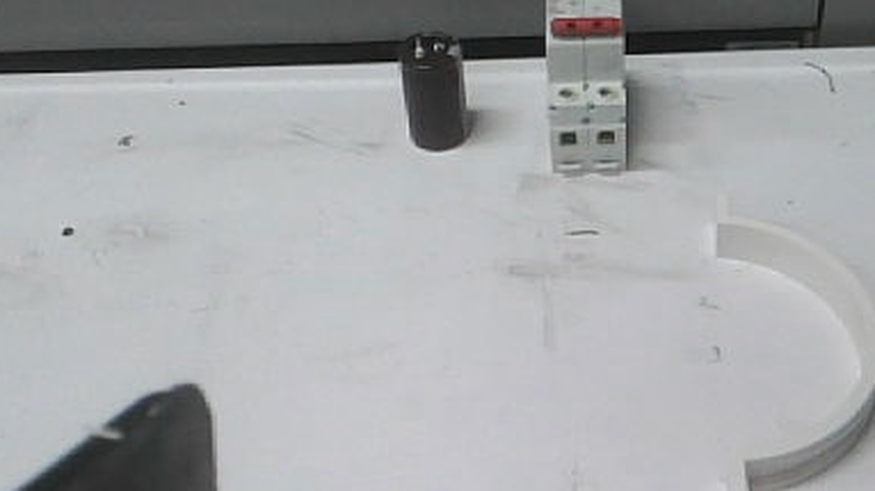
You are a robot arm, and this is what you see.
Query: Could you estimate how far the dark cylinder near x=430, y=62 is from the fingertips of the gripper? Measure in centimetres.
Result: It measures 40.8 cm.
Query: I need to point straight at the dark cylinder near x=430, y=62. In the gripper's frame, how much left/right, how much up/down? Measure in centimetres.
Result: Shift 6.7 cm left and 6.9 cm down.
